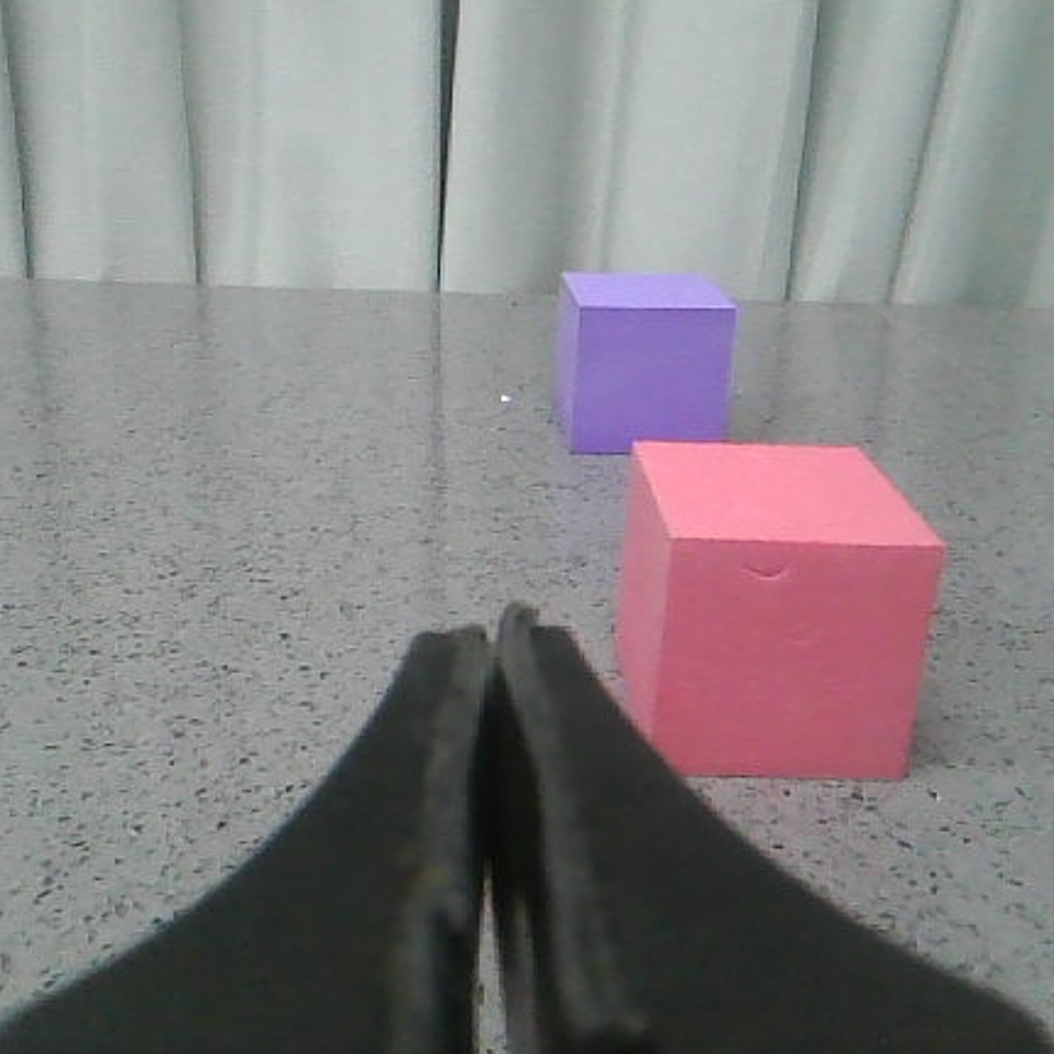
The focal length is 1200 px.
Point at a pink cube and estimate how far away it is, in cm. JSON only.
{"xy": [783, 568], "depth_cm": 25.7}
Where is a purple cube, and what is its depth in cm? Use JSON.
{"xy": [646, 338], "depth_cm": 45.4}
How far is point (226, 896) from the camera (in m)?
0.072
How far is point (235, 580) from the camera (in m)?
0.358
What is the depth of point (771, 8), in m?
0.665
